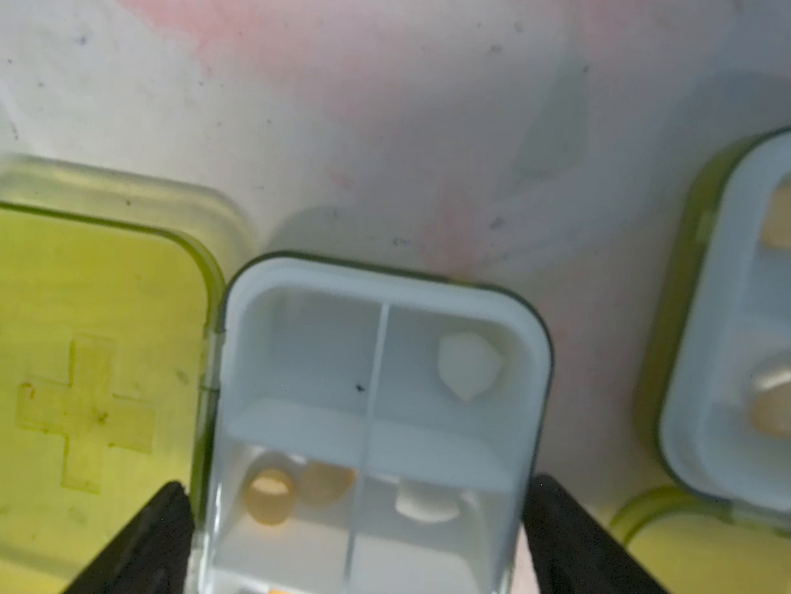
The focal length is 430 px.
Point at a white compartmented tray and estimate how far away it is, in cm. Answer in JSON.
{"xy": [335, 391], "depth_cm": 10.6}
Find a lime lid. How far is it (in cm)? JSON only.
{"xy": [64, 397], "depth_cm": 11.3}
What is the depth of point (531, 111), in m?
0.10
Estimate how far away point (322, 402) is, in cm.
10.6
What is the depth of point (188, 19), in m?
0.10
